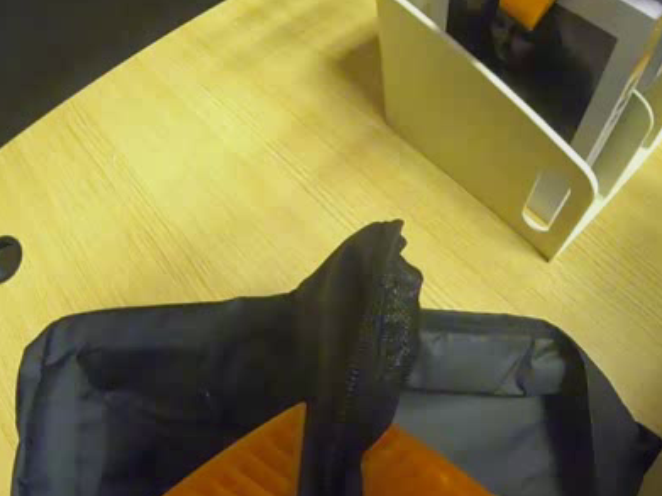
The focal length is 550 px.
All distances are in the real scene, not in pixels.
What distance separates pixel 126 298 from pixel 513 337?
0.326m

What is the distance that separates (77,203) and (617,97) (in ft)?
1.613

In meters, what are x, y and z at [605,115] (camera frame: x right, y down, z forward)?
(0.181, -0.094, 0.312)

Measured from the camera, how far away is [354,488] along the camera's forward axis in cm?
10.7

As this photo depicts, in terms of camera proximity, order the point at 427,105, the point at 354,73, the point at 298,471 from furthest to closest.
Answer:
the point at 354,73
the point at 427,105
the point at 298,471

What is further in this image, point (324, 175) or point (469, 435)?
point (324, 175)

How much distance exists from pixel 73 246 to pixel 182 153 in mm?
152

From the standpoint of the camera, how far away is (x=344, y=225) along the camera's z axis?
0.471m

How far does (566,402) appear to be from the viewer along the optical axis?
0.353 meters

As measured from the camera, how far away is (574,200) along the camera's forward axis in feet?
1.145

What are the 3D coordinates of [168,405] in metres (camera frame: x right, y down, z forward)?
(-0.111, 0.126, 0.350)

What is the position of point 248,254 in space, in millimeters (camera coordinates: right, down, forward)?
(-72, 7, 468)

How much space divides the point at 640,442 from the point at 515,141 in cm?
27.6

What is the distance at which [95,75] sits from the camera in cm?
56.2

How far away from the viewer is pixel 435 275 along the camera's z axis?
1.459ft

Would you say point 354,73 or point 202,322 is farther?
point 354,73

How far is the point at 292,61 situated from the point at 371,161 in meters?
0.171

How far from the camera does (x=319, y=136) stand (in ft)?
1.687

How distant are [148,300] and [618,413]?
0.395 m

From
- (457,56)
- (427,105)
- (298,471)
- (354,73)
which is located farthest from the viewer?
(354,73)

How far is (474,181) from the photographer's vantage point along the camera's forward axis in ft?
1.485

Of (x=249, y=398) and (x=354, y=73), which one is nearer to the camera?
(x=249, y=398)

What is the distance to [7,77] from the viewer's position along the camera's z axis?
47.1 cm
